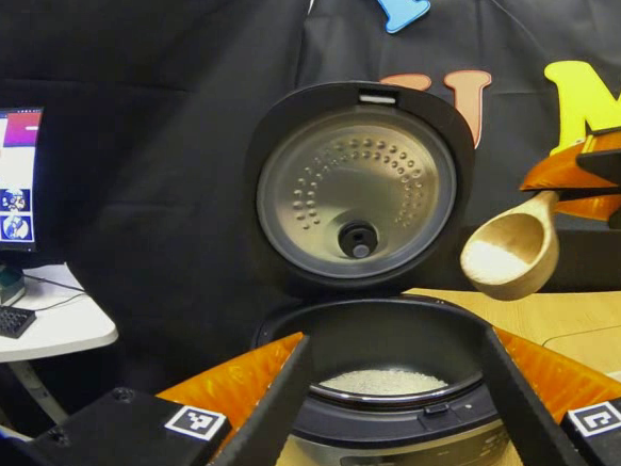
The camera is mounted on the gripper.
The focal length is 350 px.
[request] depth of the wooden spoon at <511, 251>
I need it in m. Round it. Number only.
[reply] 0.24
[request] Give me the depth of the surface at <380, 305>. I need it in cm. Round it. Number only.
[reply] 35
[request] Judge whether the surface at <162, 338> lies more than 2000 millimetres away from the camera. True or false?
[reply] False
